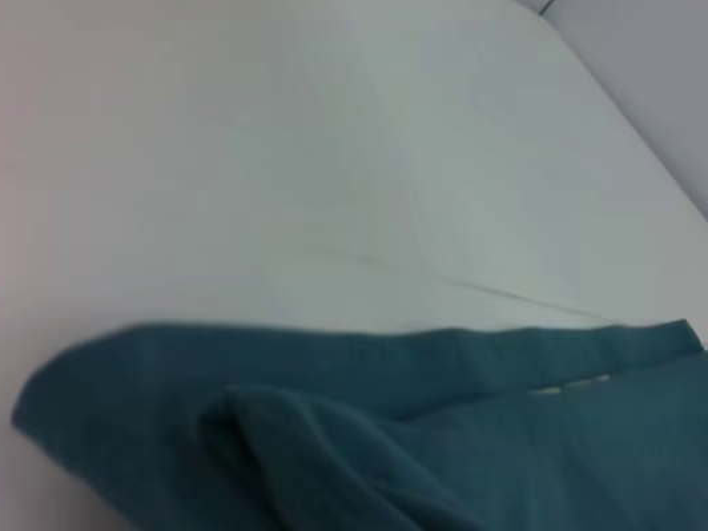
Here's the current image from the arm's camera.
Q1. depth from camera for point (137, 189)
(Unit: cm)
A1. 33.7

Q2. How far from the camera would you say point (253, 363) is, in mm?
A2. 306

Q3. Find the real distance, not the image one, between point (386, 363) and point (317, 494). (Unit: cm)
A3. 9.4

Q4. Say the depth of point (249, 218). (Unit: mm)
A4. 371

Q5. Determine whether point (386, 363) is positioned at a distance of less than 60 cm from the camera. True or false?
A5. True

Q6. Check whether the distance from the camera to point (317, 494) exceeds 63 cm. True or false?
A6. False

